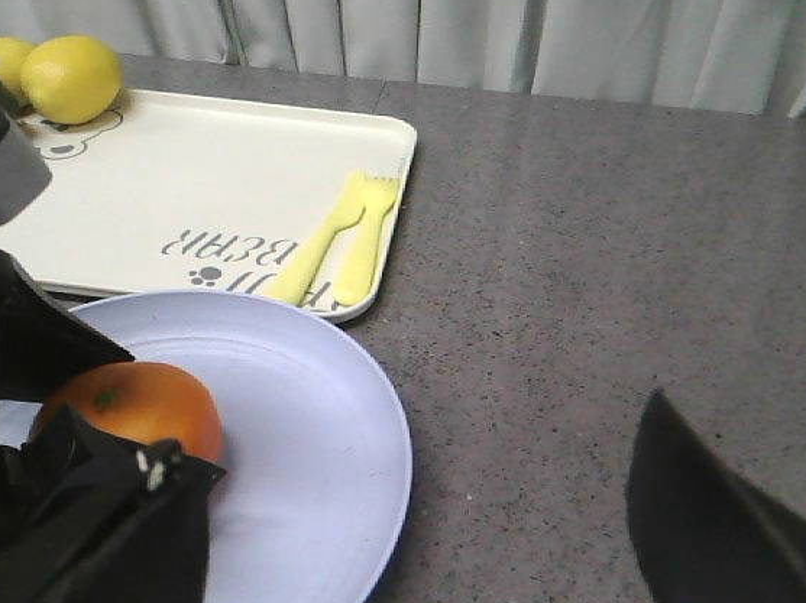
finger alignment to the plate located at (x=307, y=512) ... 4.3 cm to the left, 12.9 cm down
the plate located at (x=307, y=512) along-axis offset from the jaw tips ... 15.9 cm
